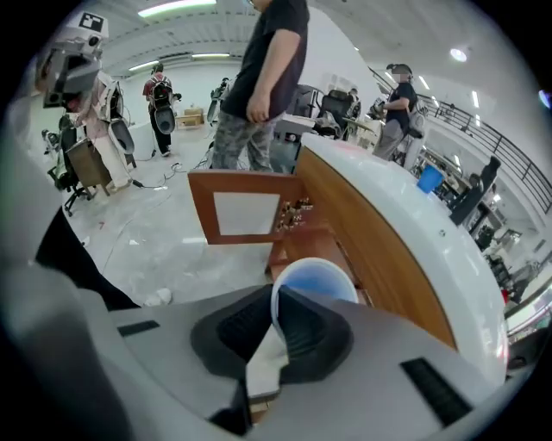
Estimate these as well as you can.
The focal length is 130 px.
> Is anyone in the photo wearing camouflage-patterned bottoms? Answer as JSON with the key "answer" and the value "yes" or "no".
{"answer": "yes"}
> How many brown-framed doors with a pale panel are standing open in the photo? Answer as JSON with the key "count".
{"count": 1}
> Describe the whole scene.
A fisheye view shows a large, bright indoor workspace with a white floor, ceiling lights and several people standing around. In front of the dark gripper is a round white and blue container, near a brown wooden cabinet with a white top. Chairs and various equipment are spread around the background, with a railing on the right.
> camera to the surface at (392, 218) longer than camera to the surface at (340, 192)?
no
